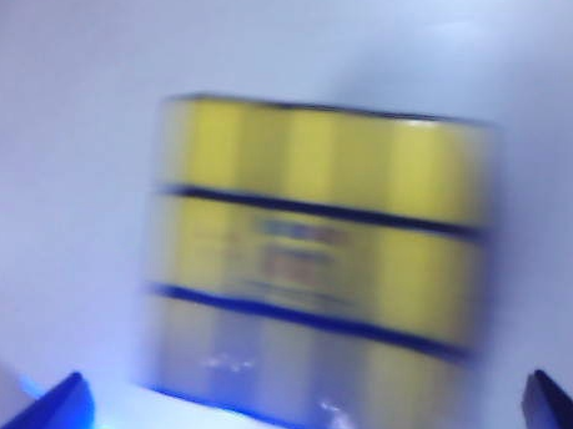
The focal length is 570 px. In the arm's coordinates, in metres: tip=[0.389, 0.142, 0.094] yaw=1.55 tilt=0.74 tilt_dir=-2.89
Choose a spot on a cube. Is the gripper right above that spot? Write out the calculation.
Cube: at (317, 276)
Going straight down, the gripper lands at: (319, 373)
Error right in the image ≈ 0.000 m
Error up in the image ≈ 0.017 m
Image right, in the arm's axes = (cos(yaw), sin(yaw)) = (cos(1.55), sin(1.55)) = (0.021, 1.000)
Image up, in the arm's axes = (-sin(yaw), cos(yaw)) = (-1.000, 0.021)
Move = error right * image right + error up * image up = 0.000 * (0.021, 1.000) + 0.017 * (-1.000, 0.021) = (-0.017, 0.000) m
New position = tip + move = (0.389, 0.142) + (-0.017, 0.000) = (0.372, 0.142) m
Distance to move = sqrt((-0.017)^2 + 0.000^2) = 0.017 m
Lined up (within 0.02 m)? 0.017 < 0.02, so yes
